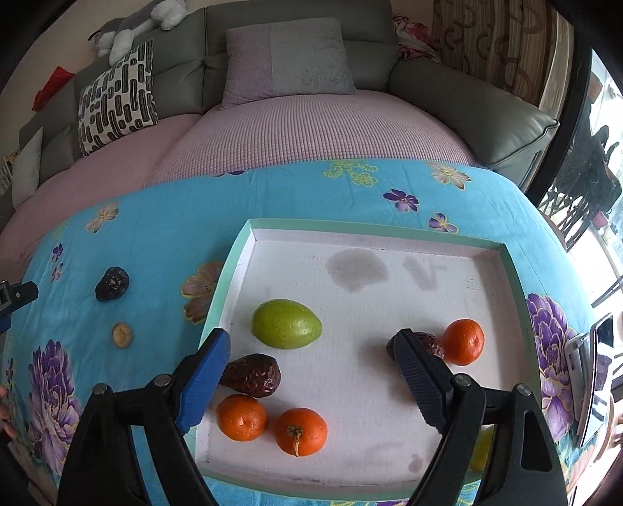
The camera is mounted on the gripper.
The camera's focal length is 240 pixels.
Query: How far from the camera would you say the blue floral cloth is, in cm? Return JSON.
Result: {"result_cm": 27.2}
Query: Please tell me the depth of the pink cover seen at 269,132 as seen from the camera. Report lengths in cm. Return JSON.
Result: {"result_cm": 42.0}
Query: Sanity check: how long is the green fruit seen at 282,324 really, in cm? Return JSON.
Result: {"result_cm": 5.3}
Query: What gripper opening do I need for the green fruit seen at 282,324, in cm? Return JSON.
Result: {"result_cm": 3.6}
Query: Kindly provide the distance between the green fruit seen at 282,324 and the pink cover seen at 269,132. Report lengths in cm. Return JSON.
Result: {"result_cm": 40.7}
